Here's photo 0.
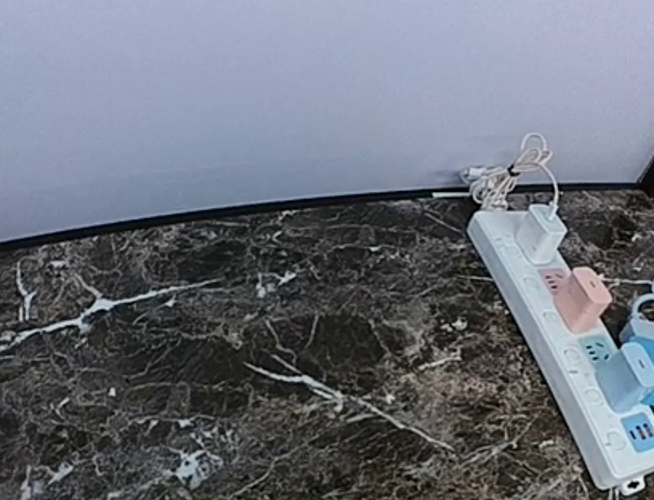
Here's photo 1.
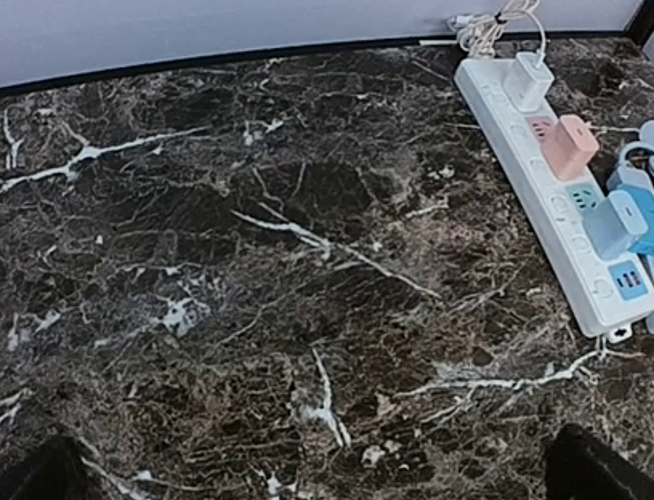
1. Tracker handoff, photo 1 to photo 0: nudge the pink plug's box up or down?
down
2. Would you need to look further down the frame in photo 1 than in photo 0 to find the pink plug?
no
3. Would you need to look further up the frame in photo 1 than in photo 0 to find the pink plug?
yes
